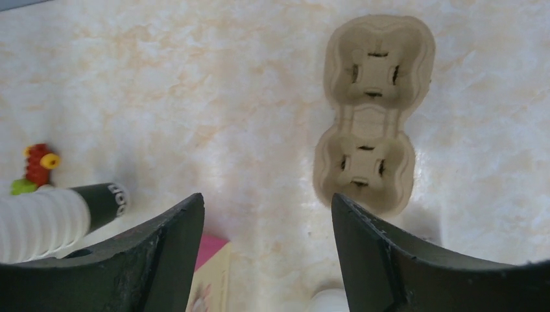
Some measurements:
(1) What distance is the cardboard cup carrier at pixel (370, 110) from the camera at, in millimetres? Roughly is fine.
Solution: 298 mm
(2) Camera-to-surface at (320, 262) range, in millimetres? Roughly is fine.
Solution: 417 mm
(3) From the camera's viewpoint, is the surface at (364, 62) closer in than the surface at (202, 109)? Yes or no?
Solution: Yes
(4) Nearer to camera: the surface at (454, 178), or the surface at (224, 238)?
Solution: The surface at (454, 178)
